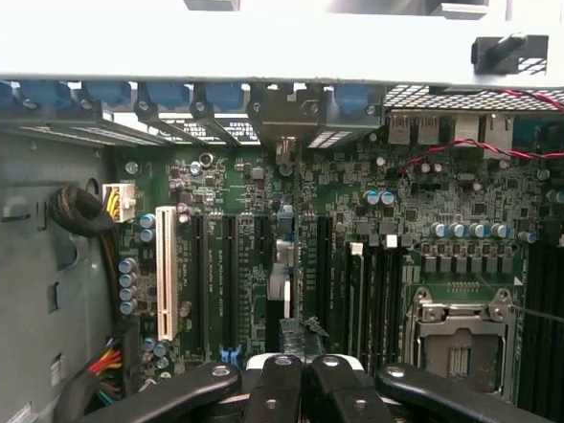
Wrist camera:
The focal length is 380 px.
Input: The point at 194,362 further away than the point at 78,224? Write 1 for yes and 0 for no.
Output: 1
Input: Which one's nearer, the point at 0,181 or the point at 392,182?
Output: The point at 0,181
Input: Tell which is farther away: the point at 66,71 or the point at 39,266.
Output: The point at 39,266
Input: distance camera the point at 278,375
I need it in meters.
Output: 0.100 m
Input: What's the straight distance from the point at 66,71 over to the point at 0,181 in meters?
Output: 0.088 m
